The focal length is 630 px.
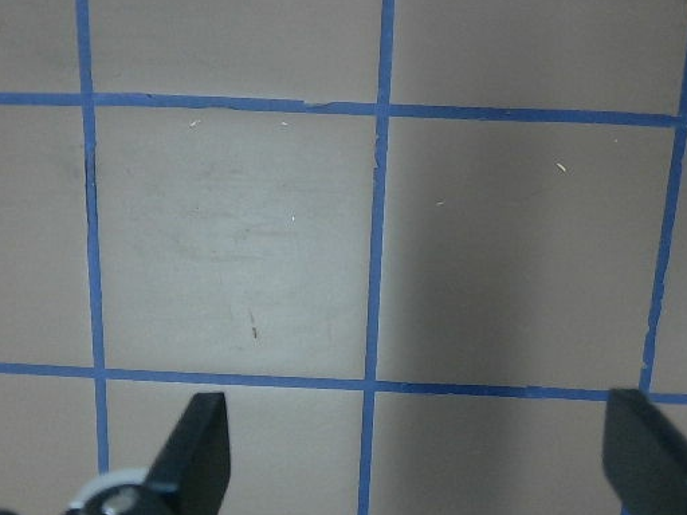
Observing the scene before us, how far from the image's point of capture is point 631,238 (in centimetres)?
51.1

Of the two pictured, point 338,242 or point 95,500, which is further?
point 338,242

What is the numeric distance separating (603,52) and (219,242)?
0.34 m

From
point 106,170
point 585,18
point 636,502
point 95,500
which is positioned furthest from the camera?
point 106,170

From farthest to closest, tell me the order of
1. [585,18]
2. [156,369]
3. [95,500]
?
[156,369] → [585,18] → [95,500]

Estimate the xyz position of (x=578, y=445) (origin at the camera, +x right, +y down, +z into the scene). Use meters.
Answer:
(0.210, 0.169, 0.554)

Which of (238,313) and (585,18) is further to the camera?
(238,313)

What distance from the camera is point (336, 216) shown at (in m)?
0.52

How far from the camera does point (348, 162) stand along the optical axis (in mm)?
513

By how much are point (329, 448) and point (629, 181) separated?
1.138 feet

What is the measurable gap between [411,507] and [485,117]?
0.36 meters

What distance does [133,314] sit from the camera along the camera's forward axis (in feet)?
1.82

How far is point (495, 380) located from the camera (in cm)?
54.6

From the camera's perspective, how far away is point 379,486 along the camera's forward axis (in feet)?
1.89

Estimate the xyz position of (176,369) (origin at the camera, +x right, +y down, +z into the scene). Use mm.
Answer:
(-147, 99, 564)

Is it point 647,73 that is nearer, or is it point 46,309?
point 647,73

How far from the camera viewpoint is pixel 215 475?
13.4 centimetres

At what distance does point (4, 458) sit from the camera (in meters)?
0.59

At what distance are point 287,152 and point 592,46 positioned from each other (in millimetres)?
255

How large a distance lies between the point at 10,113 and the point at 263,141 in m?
0.21

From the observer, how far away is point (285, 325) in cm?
54.8

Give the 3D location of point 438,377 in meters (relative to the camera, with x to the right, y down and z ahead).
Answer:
(0.083, 0.105, 0.549)

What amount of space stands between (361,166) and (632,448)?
1.330 ft
